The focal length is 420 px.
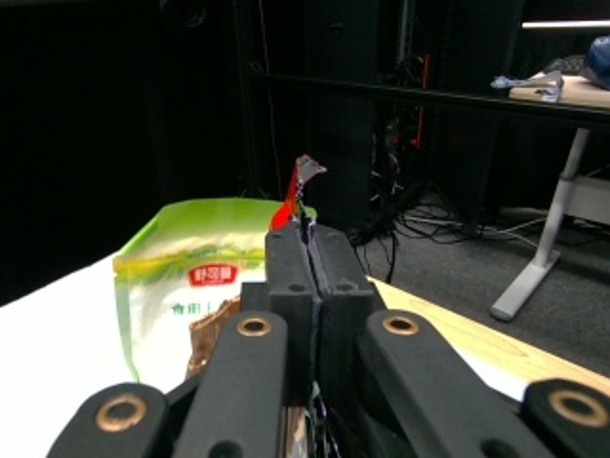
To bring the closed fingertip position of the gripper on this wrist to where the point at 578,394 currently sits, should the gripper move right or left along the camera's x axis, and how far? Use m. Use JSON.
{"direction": "right", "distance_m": 0.038}

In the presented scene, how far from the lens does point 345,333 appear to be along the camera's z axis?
0.08 metres

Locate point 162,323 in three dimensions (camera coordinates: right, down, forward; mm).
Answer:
(-112, 74, 317)

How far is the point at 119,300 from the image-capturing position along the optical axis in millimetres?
294

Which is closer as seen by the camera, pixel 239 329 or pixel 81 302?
pixel 239 329

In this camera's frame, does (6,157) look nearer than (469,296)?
Yes

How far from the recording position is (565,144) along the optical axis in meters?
1.81

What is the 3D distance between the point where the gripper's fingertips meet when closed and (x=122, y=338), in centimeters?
24.8

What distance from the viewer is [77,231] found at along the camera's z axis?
1201mm

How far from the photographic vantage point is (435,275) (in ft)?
5.34

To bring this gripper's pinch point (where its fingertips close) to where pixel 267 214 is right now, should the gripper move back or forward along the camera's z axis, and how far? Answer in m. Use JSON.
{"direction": "forward", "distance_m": 0.219}

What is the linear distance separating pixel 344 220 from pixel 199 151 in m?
0.69

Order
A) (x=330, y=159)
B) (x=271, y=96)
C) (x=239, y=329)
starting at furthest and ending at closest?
(x=330, y=159), (x=271, y=96), (x=239, y=329)

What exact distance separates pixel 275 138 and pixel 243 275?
1.28 metres

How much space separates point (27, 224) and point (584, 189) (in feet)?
5.76

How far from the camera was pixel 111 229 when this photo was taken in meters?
1.29

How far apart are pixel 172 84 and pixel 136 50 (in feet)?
0.52

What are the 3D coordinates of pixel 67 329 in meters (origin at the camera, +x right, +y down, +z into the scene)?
(-0.282, 0.119, 0.467)

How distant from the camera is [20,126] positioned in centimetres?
100.4

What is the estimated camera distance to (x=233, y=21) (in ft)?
4.23

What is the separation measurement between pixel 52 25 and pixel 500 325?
1.57m

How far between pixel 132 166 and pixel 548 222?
144.9cm

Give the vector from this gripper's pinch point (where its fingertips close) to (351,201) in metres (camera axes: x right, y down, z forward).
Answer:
(0.192, -0.122, 1.651)

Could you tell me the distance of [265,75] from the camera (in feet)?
4.55

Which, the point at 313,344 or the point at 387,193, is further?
the point at 387,193

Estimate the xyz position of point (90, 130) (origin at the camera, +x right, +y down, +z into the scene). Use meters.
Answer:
(-0.622, -0.285, 1.146)

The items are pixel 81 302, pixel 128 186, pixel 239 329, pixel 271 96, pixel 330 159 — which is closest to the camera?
pixel 239 329
